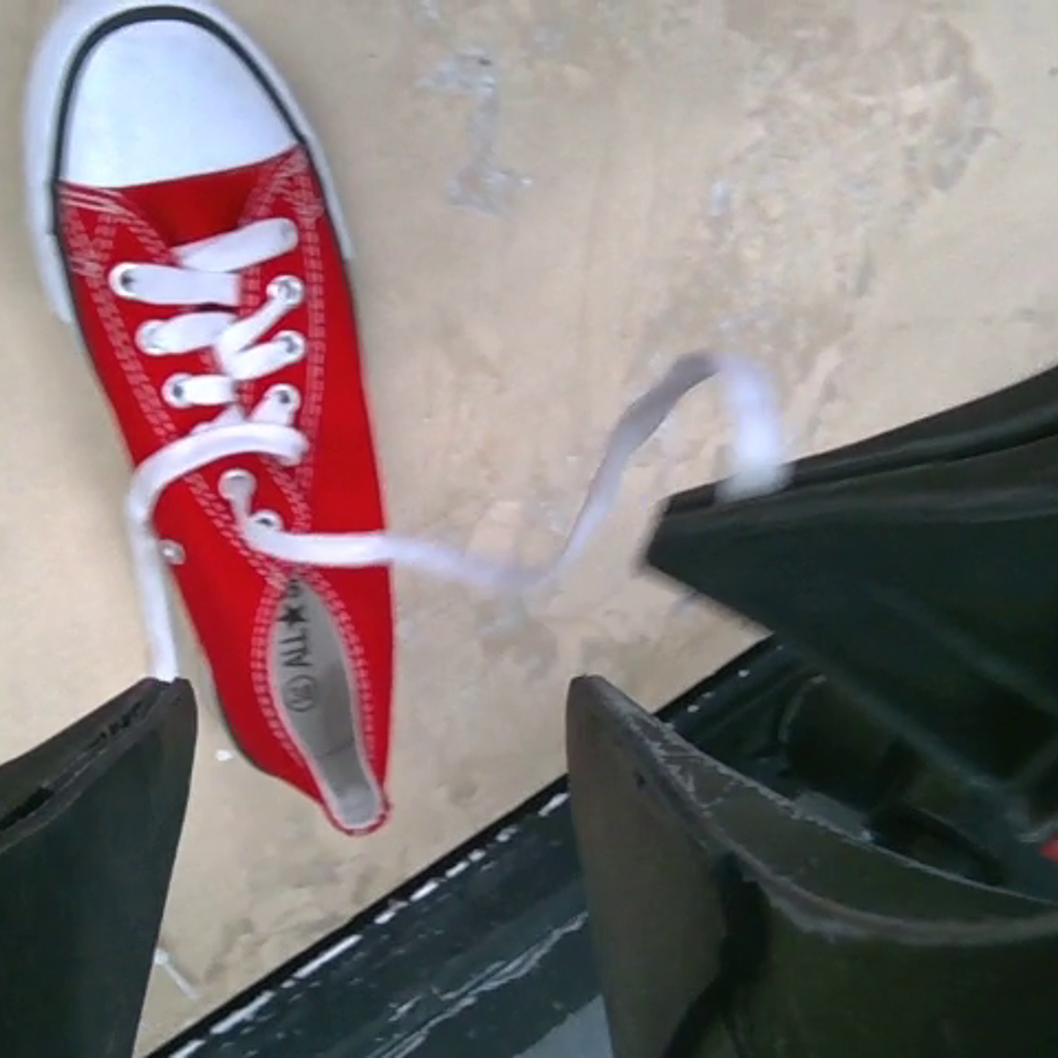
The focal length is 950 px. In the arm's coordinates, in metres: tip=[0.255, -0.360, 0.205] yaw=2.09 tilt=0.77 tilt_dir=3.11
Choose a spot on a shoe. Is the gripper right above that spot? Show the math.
Shoe: pixel (188, 232)
Spot straight below the gripper: (169, 537)
Offset right in the image ≈ 0.009 m
Offset up in the image ≈ 0.086 m
Image right, in the arm's axes = (cos(yaw), sin(yaw)) = (cos(2.09), sin(2.09)) = (-0.496, 0.868)
Image up, in the arm's axes = (-sin(yaw), cos(yaw)) = (-0.868, -0.496)
Move = offset right * image right + offset up * image up = 0.009 * (-0.496, 0.868) + 0.086 * (-0.868, -0.496) = (-0.079, -0.035) m
New position = tip + move = (0.255, -0.360) + (-0.079, -0.035) = (0.176, -0.395) m
Length of the move = sqrt((-0.079)^2 + (-0.035)^2) = 0.086 m
Lined up (within 0.02 m)? 0.086 >= 0.02, so no
